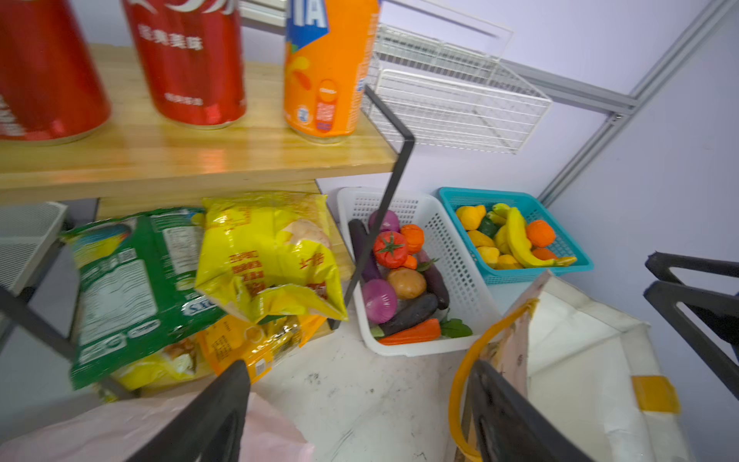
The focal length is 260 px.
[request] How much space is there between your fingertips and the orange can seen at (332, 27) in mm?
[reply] Estimated at 186 mm.
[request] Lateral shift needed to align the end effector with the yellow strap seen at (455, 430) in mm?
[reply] It comes to 124 mm right.
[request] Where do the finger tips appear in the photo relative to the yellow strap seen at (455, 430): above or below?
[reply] The finger tips appear above the yellow strap seen at (455, 430) in the photo.
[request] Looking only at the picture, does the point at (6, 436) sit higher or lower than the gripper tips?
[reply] The point at (6, 436) is lower in the picture.
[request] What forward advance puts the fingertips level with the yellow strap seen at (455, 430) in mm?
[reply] That'd be 130 mm.
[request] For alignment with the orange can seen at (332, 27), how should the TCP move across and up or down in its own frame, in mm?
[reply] It's 17 mm left and 120 mm up.
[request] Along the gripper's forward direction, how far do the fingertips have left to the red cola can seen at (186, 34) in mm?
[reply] Approximately 123 mm.
